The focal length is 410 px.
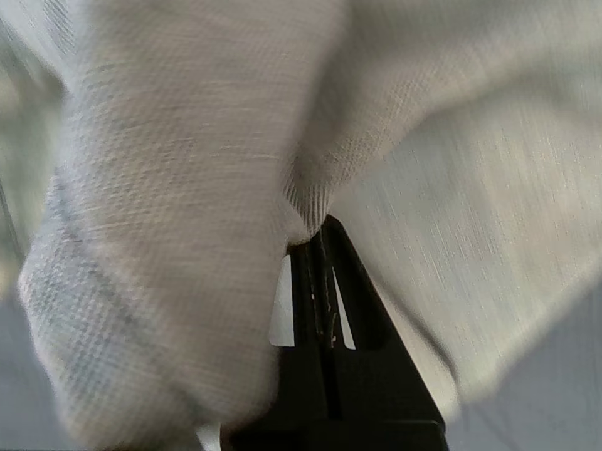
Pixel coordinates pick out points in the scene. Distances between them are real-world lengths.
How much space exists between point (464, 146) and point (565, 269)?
0.267 feet

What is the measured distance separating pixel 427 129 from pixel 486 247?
0.066 meters

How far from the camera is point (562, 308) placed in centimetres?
21.3

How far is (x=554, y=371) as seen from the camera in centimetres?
22.0

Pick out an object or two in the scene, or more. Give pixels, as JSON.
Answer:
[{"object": "pale cloth", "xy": [168, 188]}]

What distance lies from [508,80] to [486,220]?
64 mm

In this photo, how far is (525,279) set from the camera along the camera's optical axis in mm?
207

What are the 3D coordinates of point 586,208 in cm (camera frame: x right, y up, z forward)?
(13.2, 0.8, 19.5)

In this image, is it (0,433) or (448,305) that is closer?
(448,305)

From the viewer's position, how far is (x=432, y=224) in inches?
7.91

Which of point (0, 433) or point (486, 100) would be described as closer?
point (486, 100)

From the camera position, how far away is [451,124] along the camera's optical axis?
0.613 ft

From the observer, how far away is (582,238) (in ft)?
0.657

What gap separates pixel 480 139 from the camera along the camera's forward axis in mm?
188

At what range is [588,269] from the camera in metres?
0.206

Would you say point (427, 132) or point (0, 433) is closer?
point (427, 132)

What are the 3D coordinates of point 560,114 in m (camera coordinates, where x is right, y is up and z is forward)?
(0.113, 0.048, 0.182)

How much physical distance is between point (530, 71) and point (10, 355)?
367 mm
